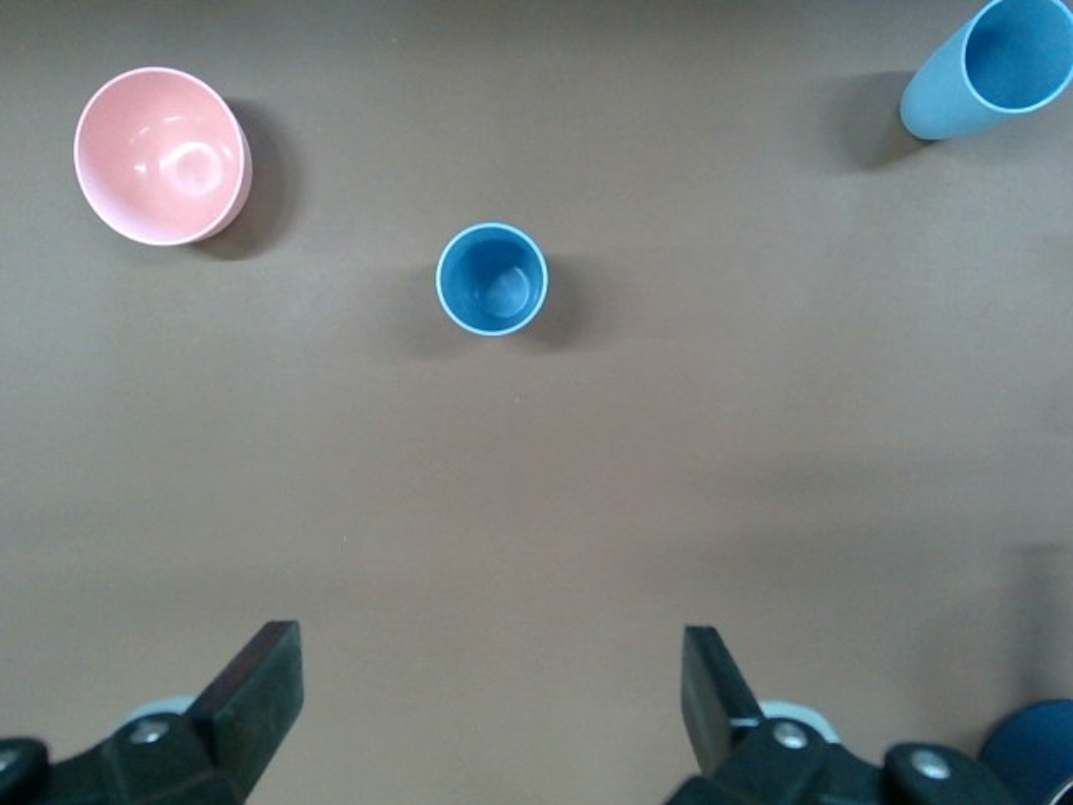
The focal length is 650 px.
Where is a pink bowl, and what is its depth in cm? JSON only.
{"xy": [161, 150], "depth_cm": 54.3}
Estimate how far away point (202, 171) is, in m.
0.548
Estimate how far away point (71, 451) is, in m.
0.589
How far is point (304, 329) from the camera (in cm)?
57.1
